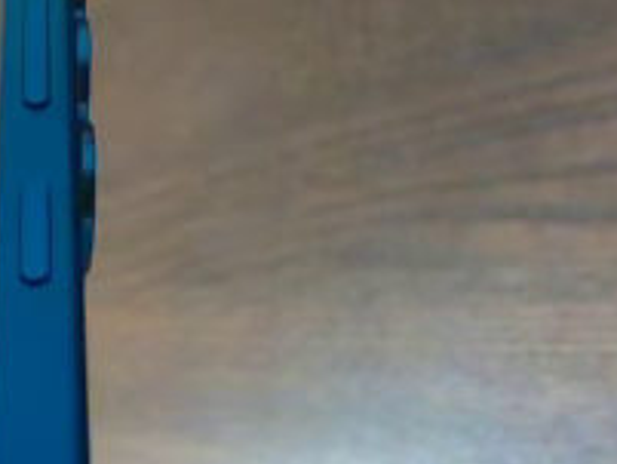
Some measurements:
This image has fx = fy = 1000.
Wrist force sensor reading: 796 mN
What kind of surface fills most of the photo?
A brownish wood-grain surface

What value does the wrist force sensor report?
796 mN

The spot at pixel (x=443, y=81): more than 0.12 m from the lens or not?
Yes

Compute the depth of the phone seen at (x=38, y=330) in camera coordinates.
The camera is separated from the phone seen at (x=38, y=330) by 0.09 m.

Work out how far the spot at pixel (x=492, y=324) is from the camera's viewpoint.
The z-distance from the camera to the spot at pixel (x=492, y=324) is 0.25 m.

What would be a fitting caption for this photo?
The side of a blue phone with its buttons showing, against a blurry wood-grain surface.

Compute the norm of the vector from the spot at pixel (x=419, y=93) to the phone seen at (x=38, y=330).
The Euclidean distance from the spot at pixel (x=419, y=93) to the phone seen at (x=38, y=330) measures 0.18 m.

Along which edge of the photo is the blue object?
The left edge

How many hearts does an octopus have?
An octopus has three hearts.

